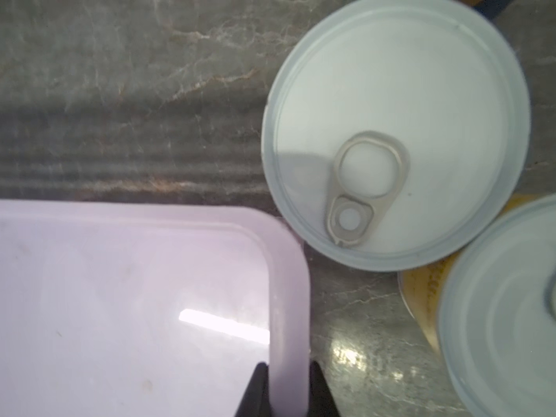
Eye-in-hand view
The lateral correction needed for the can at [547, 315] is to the right.
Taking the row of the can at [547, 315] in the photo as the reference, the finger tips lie below it.
